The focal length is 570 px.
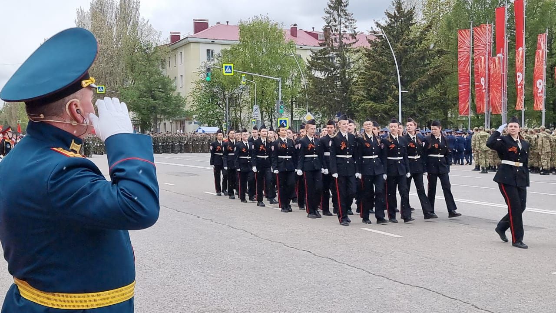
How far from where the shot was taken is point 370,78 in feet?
152

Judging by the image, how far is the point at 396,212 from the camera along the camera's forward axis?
477 inches

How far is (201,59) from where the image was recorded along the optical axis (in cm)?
7075

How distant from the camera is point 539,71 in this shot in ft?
92.8

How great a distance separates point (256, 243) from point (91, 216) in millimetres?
6687

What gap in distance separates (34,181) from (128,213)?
0.36 meters

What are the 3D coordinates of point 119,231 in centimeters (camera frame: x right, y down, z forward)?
(-61, 29, 219)

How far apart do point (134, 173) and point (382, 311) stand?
377 centimetres

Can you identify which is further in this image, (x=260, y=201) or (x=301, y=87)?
(x=301, y=87)

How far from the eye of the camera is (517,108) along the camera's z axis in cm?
2930

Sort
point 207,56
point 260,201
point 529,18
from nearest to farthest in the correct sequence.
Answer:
point 260,201 < point 529,18 < point 207,56

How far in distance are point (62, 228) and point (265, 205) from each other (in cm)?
1210

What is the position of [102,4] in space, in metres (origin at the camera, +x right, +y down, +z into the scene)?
(-18.28, -15.84, 59.78)

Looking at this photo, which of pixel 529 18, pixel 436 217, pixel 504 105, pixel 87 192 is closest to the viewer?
pixel 87 192

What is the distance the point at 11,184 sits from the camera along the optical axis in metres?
2.06

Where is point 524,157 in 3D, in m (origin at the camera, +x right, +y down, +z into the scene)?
(3.63, 0.01, 8.45)

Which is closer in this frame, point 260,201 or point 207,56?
point 260,201

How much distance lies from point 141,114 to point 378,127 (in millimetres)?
47069

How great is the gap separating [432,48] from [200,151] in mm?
21324

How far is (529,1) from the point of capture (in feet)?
156

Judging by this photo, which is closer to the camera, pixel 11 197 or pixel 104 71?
pixel 11 197

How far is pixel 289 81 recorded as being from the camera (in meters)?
65.5

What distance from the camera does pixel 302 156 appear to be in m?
12.3
